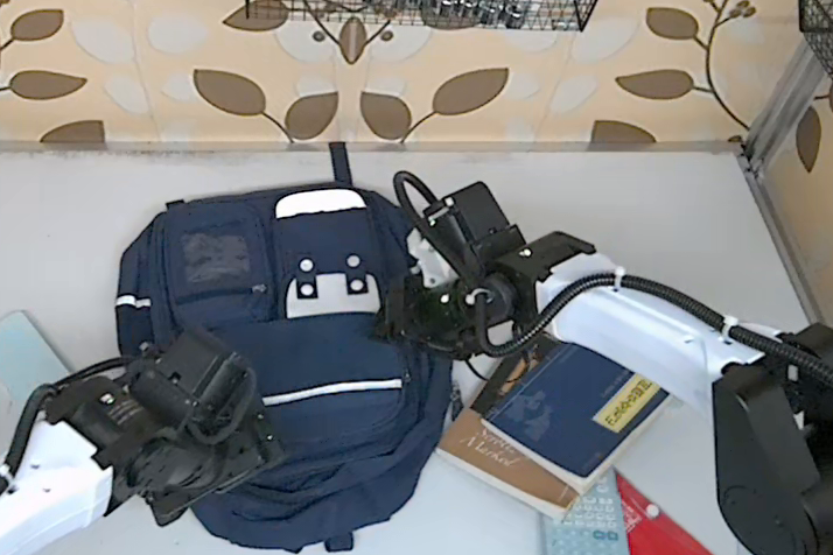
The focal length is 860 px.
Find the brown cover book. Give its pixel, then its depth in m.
(478, 451), 0.911 m
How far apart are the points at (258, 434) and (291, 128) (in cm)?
59.4
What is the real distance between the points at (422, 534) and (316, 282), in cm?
30.7
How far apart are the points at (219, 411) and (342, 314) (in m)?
0.378
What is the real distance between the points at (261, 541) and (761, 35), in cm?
89.0
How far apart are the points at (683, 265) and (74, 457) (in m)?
0.860
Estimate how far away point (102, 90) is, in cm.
119.0
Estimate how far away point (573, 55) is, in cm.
114.3
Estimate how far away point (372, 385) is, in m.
0.909
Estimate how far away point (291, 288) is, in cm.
101.8
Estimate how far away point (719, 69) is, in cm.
116.2
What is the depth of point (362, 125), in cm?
124.3
